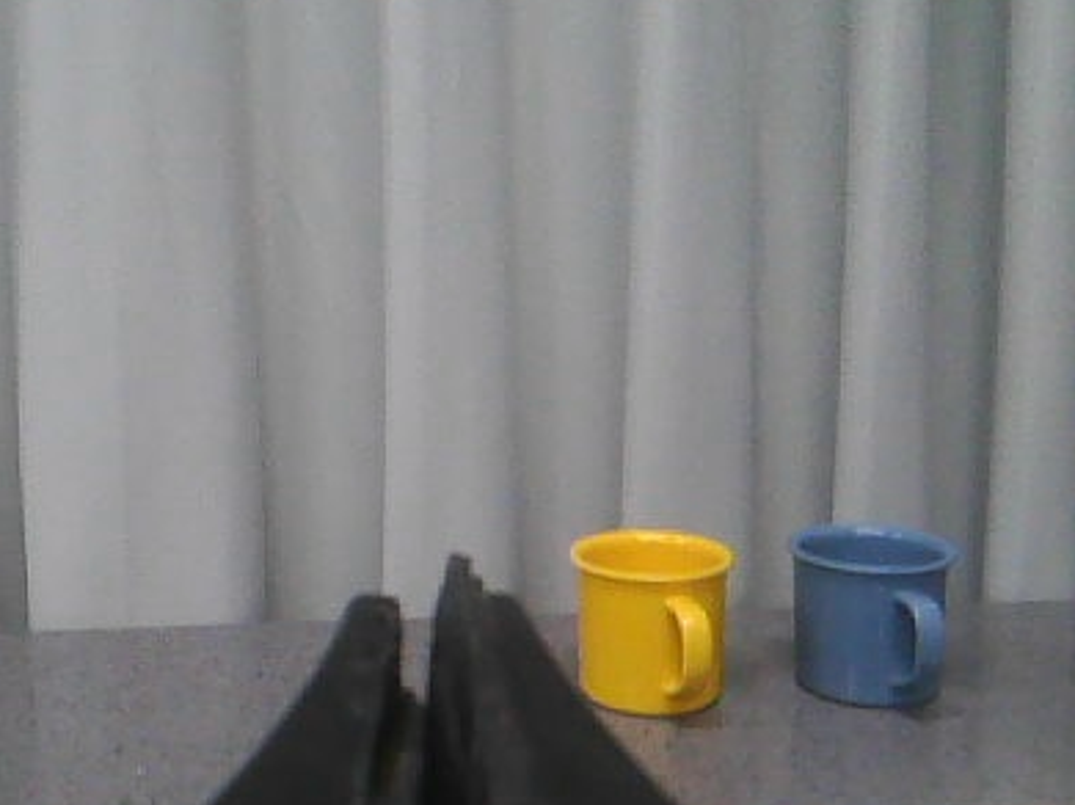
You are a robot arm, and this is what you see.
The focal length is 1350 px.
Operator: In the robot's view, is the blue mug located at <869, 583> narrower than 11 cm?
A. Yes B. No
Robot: A
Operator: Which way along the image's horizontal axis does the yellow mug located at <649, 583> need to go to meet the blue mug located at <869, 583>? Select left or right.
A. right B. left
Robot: A
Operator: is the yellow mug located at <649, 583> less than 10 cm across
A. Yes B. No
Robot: A
